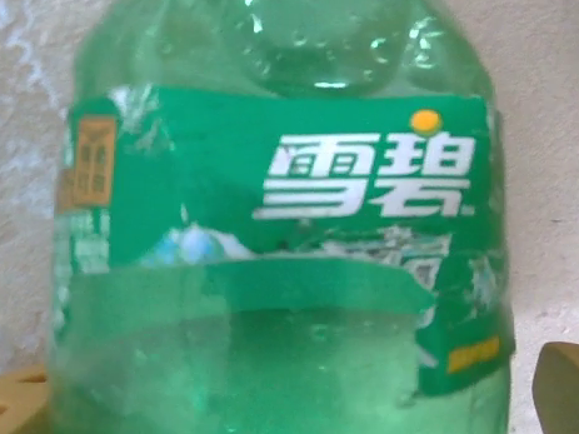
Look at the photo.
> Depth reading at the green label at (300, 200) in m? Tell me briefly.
About 0.057 m from the camera.
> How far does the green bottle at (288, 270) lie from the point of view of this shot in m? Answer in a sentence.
It's roughly 0.057 m from the lens.
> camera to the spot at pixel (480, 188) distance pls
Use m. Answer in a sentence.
I'd say 0.061 m.
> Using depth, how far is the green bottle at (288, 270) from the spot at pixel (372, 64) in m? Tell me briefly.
0.029 m
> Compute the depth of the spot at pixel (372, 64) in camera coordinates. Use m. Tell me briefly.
About 0.062 m.
